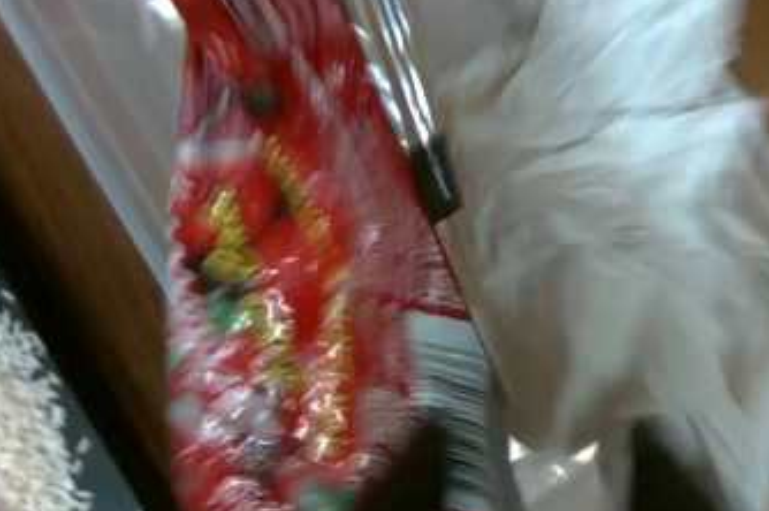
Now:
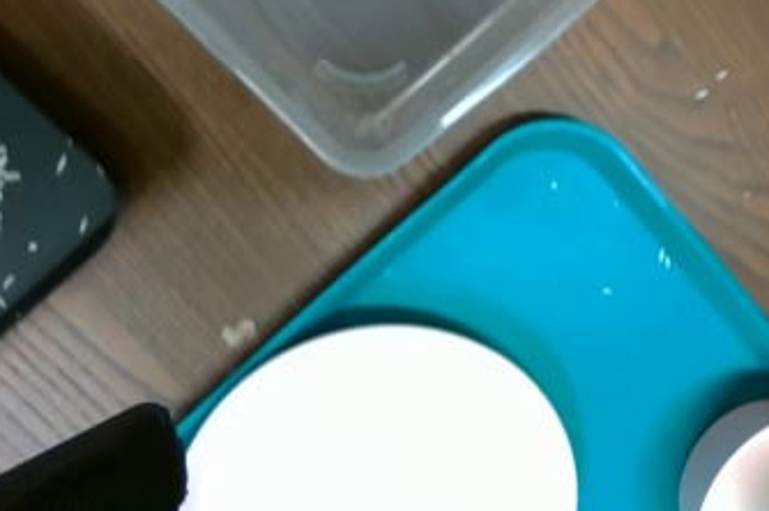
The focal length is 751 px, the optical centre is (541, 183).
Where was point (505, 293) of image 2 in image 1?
out of view
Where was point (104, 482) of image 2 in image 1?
on the gripper
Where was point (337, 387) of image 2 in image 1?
out of view
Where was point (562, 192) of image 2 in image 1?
out of view
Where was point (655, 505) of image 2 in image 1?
out of view
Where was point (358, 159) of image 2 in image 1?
out of view
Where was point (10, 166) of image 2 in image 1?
out of view
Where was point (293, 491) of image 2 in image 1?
out of view
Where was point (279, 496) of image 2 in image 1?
out of view
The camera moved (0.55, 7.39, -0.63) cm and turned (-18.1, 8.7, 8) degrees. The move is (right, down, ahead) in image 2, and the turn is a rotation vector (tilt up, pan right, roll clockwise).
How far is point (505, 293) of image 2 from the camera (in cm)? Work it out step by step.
In image 1: out of view, so can't triangulate
Estimated depth: about 36.9 cm
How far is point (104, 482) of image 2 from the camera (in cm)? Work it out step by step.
In image 1: it moves with the camera, so can't triangulate
Estimated depth: about 7.8 cm
